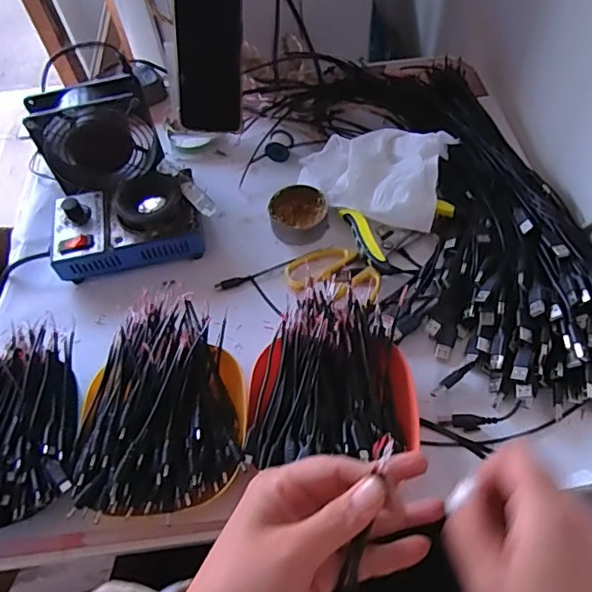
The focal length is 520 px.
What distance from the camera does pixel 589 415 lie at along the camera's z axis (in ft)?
1.445

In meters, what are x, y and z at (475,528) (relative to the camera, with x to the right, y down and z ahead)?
(0.095, 0.123, 0.279)

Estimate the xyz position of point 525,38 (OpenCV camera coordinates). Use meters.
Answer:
(0.272, -0.306, 0.608)

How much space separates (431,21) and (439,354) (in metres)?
0.698

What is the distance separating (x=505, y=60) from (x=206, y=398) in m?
0.558

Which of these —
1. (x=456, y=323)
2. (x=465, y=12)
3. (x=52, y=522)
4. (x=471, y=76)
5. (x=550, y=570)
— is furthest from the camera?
(x=465, y=12)

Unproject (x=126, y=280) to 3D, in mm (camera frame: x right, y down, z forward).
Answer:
(-178, -16, 555)

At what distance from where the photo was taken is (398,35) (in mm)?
1126

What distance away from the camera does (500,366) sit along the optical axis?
0.449 m

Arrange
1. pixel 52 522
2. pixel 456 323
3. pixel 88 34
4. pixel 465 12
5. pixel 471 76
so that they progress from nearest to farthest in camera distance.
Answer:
pixel 52 522
pixel 456 323
pixel 471 76
pixel 465 12
pixel 88 34

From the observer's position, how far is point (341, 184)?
0.552 metres

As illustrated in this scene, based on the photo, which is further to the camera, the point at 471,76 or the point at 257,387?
the point at 471,76

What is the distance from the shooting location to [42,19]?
119.2 centimetres

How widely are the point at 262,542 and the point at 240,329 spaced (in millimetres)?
258

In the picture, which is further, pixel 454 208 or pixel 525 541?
pixel 454 208

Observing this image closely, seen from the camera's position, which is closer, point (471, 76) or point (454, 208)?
point (454, 208)

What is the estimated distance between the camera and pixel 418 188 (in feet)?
1.770

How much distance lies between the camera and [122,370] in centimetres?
44.3

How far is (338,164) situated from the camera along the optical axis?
577mm

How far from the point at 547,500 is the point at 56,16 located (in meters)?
1.416

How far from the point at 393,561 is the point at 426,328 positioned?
0.228m

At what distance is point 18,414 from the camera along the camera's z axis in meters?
0.425

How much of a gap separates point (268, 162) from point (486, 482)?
448 millimetres
